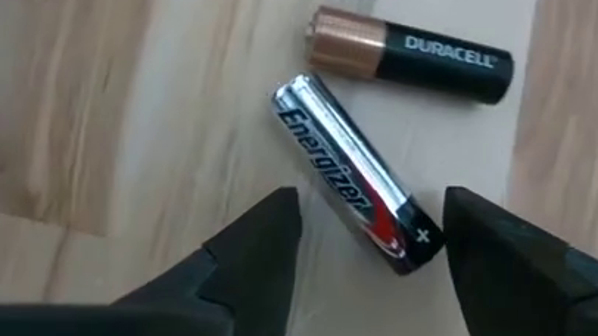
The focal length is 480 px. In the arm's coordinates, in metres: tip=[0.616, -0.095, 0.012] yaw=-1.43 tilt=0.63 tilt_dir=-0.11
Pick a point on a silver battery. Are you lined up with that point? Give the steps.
Silver battery: pixel (357, 173)
Going straight down, the gripper lands at: (368, 209)
Gap right in the image ≈ -0.005 m
Gap up in the image ≈ 0.008 m
Image right, in the arm's axes = (cos(yaw), sin(yaw)) = (cos(-1.43), sin(-1.43)) = (0.140, -0.990)
Image up, in the arm's axes = (-sin(yaw), cos(yaw)) = (0.990, 0.140)
Move = gap right · image right + gap up · image up = -0.005 · (0.140, -0.990) + 0.008 · (0.990, 0.140) = (0.007, 0.006) m
Target = tip + move = (0.616, -0.095) + (0.007, 0.006) = (0.623, -0.089) m
Distance to move = √(0.007² + 0.006²) = 0.009 m
Lined up (within 0.02 m)? 0.009 < 0.02, so yes
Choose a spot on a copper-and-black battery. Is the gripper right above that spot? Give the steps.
Copper-and-black battery: pixel (413, 55)
Going straight down, the gripper lands at: (368, 209)
Gap right in the image ≈ 0.008 m
Gap up in the image ≈ 0.035 m
Image right, in the arm's axes = (cos(yaw), sin(yaw)) = (cos(-1.43), sin(-1.43)) = (0.140, -0.990)
Image up, in the arm's axes = (-sin(yaw), cos(yaw)) = (0.990, 0.140)
Move = gap right · image right + gap up · image up = 0.008 · (0.140, -0.990) + 0.035 · (0.990, 0.140) = (0.036, -0.003) m
Target = tip + move = (0.616, -0.095) + (0.036, -0.003) = (0.652, -0.098) m
Distance to move = √(0.036² + (-0.003)²) = 0.036 m
Lined up (within 0.02 m)? 0.036 ≥ 0.02, so no
